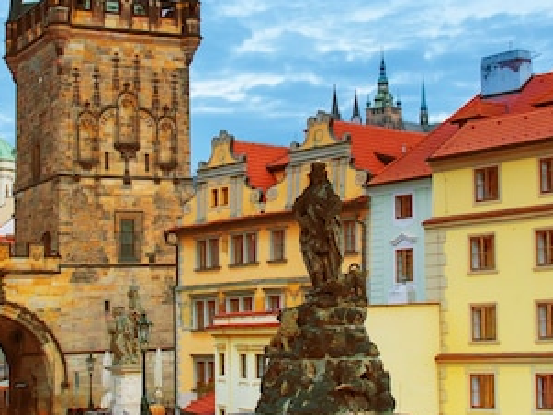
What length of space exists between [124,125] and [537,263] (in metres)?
33.5

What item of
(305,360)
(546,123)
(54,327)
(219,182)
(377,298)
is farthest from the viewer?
(54,327)

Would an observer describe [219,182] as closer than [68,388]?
Yes

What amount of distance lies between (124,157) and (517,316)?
3274 cm

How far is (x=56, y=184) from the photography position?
204ft

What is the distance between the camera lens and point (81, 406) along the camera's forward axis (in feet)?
200

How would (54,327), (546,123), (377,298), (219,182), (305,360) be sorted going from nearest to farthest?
1. (305,360)
2. (546,123)
3. (377,298)
4. (219,182)
5. (54,327)

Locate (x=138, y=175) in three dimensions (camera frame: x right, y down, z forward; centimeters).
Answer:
(-592, -138, 6373)

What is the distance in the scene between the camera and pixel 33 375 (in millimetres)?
63416

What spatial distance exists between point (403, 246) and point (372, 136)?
8.07 m

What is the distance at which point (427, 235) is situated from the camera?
118 ft

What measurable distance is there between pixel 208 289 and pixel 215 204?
2910mm

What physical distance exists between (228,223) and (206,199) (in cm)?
213

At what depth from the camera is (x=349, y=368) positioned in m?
16.5

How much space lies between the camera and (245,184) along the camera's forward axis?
49.2 m

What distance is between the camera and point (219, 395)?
150ft

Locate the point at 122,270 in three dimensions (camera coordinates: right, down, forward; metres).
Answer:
(-6.50, 2.66, 62.59)

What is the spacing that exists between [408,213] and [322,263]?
73.6 ft

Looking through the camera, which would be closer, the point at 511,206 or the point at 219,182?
the point at 511,206

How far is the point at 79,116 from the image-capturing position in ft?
207

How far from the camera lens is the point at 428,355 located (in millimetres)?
35187

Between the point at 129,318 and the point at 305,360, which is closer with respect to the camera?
the point at 305,360

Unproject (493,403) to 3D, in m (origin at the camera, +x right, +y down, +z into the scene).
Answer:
(4.88, 4.40, 33.78)
